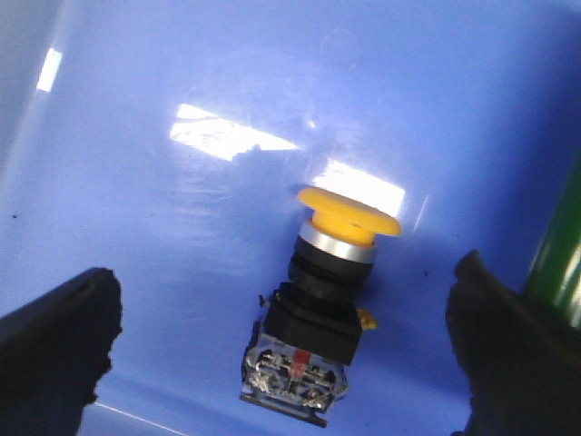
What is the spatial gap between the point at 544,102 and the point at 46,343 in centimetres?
18.3

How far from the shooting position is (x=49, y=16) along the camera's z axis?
17.3 cm

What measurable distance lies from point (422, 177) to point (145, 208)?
0.372 feet

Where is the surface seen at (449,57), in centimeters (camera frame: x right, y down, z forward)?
(6.3, -5.6, 17.8)

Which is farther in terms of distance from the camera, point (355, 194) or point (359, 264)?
point (355, 194)

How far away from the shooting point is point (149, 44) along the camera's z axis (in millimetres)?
179

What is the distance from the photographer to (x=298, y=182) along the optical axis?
18.2cm

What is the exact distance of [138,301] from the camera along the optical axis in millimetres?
184

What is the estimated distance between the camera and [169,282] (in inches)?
7.25

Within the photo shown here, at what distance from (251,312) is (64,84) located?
0.389ft

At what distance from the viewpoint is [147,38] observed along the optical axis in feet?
0.586

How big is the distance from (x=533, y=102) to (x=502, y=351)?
0.420 ft

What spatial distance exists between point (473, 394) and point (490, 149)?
11.4 centimetres

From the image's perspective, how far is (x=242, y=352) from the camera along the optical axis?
7.34 inches

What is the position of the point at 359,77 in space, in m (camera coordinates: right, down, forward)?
(0.027, -0.048, 0.180)

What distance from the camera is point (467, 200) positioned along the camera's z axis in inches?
7.11

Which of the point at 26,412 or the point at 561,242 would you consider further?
the point at 561,242

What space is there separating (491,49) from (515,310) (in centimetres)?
13.1

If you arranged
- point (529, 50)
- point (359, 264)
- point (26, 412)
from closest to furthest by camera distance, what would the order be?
1. point (26, 412)
2. point (359, 264)
3. point (529, 50)

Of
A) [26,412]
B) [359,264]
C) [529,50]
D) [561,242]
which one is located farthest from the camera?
[529,50]

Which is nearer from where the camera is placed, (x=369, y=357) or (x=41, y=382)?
(x=41, y=382)

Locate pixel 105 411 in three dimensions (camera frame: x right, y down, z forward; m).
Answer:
(-0.076, 0.088, 0.185)

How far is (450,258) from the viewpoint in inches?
7.18
